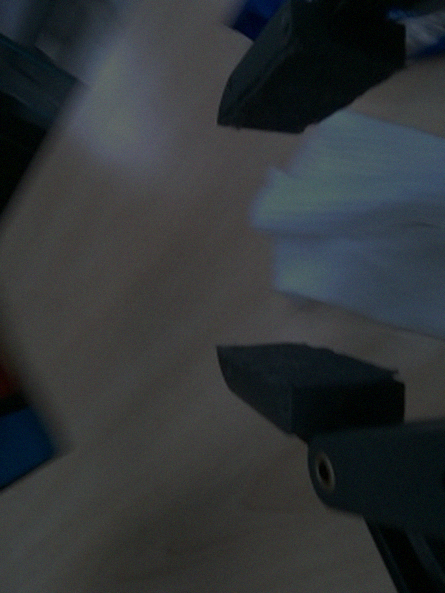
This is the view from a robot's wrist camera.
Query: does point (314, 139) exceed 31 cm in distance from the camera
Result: No.
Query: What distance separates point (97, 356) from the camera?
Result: 30.0 cm.
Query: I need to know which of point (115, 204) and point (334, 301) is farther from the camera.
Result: Point (115, 204).
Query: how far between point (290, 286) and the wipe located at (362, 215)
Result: 4.4 cm.
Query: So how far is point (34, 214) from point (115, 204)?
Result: 20.5 cm.
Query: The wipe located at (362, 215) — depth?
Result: 16.5 cm.
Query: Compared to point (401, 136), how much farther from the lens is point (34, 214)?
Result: 32.0 cm.
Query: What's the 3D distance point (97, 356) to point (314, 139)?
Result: 21.2 cm.
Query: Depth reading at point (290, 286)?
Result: 18.6 cm.
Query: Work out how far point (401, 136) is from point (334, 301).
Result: 7.2 cm.
